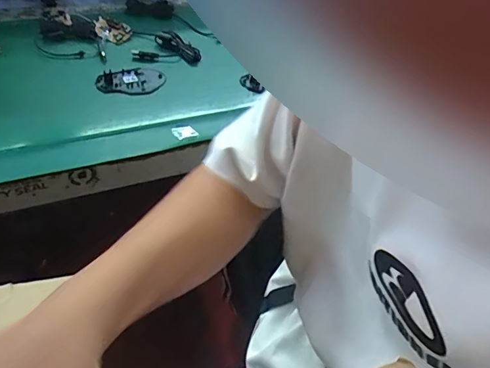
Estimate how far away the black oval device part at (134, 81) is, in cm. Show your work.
Edges: (94, 84), (166, 80)
Actual size ≈ 11.5 cm
Apparent size = sqrt((166 - 94)^2 + (84 - 80)^2) = 72 px
Focal length ≈ 420 px
Depth = focal length * actual size / apparent size = 420 * 11.5 / 72 = 67.1 cm
